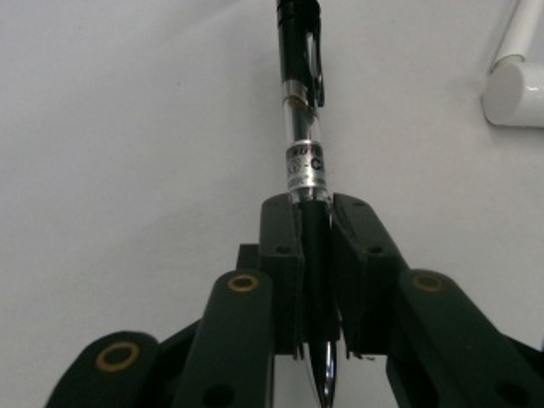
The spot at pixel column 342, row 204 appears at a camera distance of 0.093 metres.
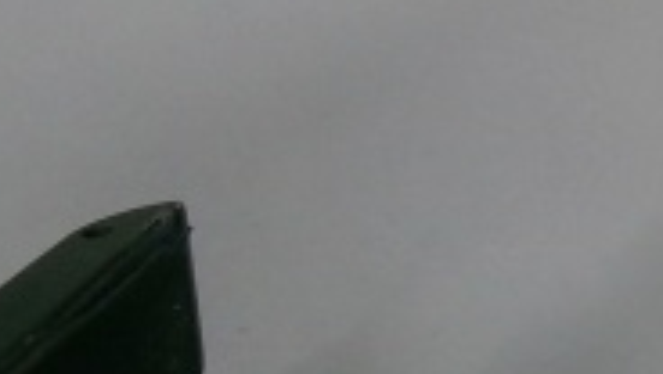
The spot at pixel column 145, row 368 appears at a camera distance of 0.084 metres.
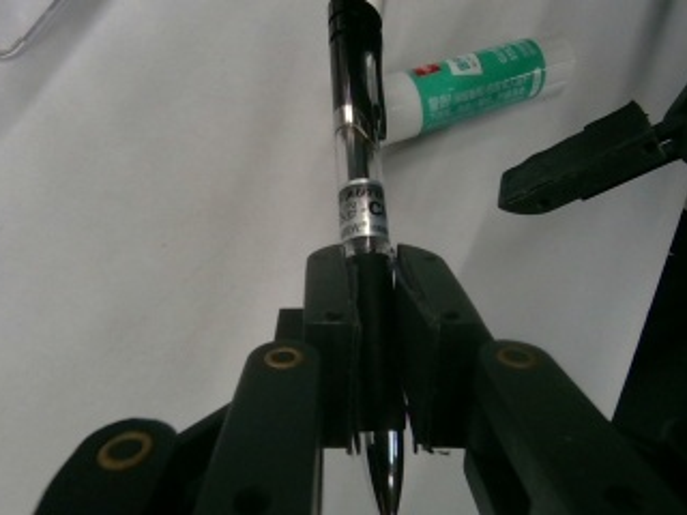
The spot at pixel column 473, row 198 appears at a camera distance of 0.196 metres.
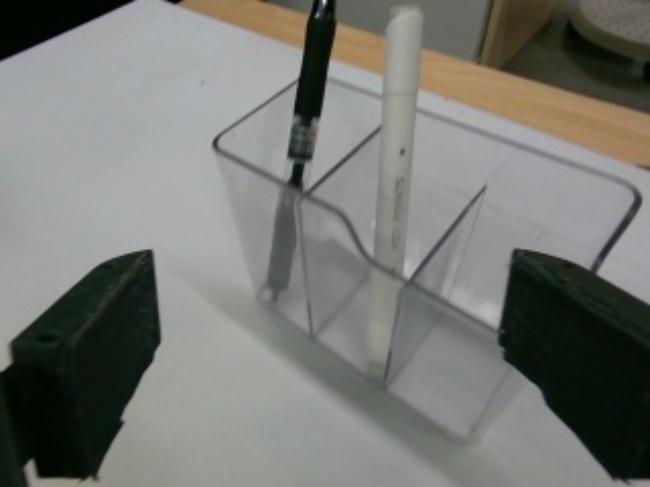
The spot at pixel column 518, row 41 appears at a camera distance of 1.555 metres.
